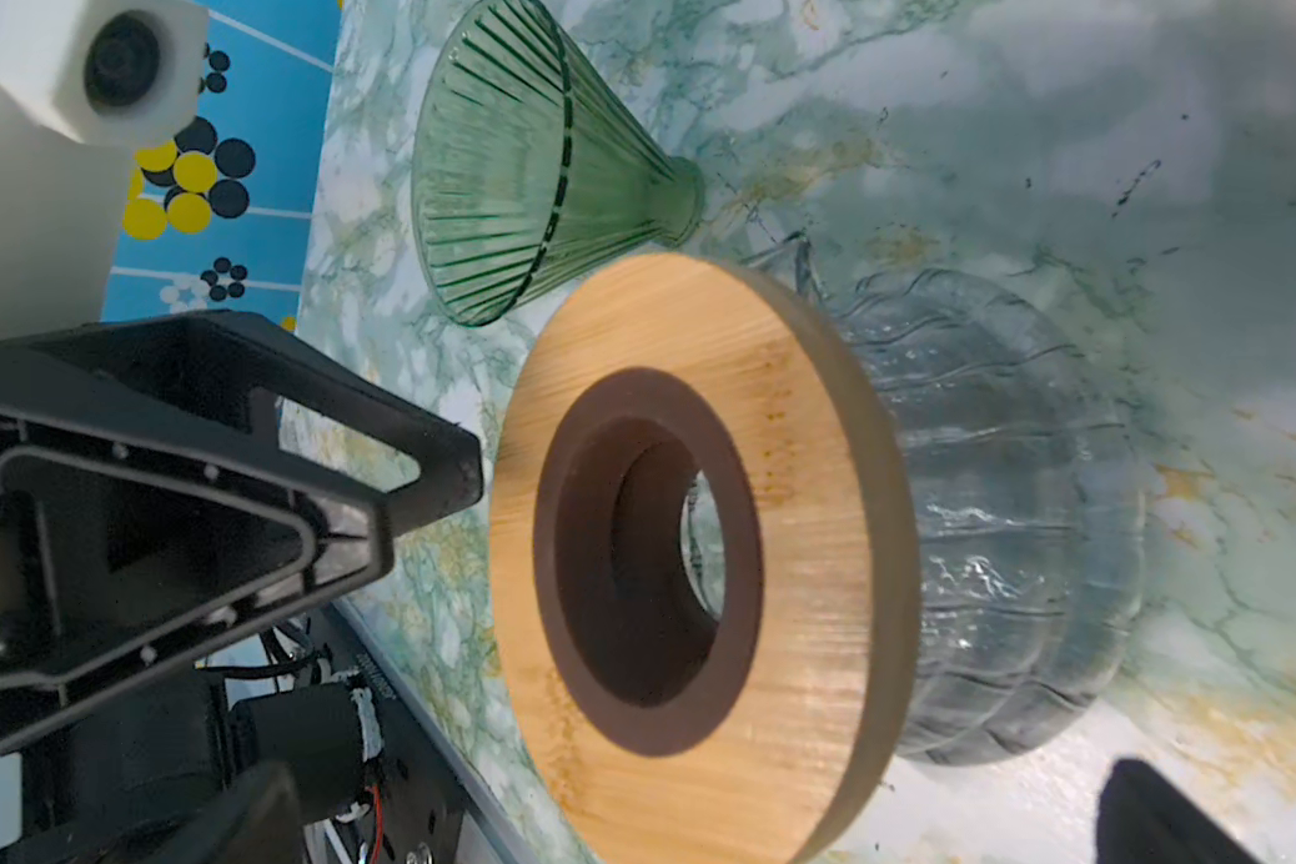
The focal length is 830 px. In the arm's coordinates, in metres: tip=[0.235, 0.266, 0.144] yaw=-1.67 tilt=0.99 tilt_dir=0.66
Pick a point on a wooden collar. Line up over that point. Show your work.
Wooden collar: pixel (822, 588)
Where the gripper would land: (832, 754)
Offset right in the picture ~ 0.001 m
Offset up in the picture ~ 0.020 m
Picture right, in the arm's axes = (cos(yaw), sin(yaw)) = (cos(-1.67), sin(-1.67)) = (-0.099, -0.995)
Picture up, in the arm's axes = (-sin(yaw), cos(yaw)) = (0.995, -0.099)
Move = offset right * picture right + offset up * picture up = 0.001 * (-0.099, -0.995) + 0.020 * (0.995, -0.099) = (0.020, -0.003) m
Target = tip + move = (0.235, 0.266) + (0.020, -0.003) = (0.255, 0.263) m
Length of the move = sqrt(0.020**2 + (-0.003)**2) = 0.02022 m
Lined up before moving (within 0.02 m)? 0.02022 >= 0.02, so no
